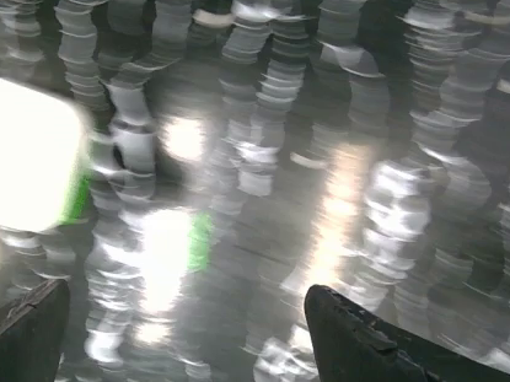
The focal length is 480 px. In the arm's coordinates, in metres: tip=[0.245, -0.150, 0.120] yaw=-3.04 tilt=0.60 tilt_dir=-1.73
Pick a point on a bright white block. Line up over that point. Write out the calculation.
Bright white block: pixel (9, 168)
Spot straight below the gripper: (152, 210)
Error right in the picture ≈ -0.071 m
Error up in the picture ≈ 0.023 m
Picture right, in the arm's axes = (cos(yaw), sin(yaw)) = (cos(-3.04), sin(-3.04)) = (-0.995, -0.101)
Picture up, in the arm's axes = (-sin(yaw), cos(yaw)) = (0.101, -0.995)
Move = error right × picture right + error up × picture up = -0.071 × (-0.995, -0.101) + 0.023 × (0.101, -0.995) = (0.073, -0.016) m
Goal = tip + move = (0.245, -0.150) + (0.073, -0.016) = (0.318, -0.166) m
Distance to move = √(0.073² + (-0.016)²) = 0.075 m
Lined up before moving (within 0.02 m)? 0.075 ≥ 0.02, so no
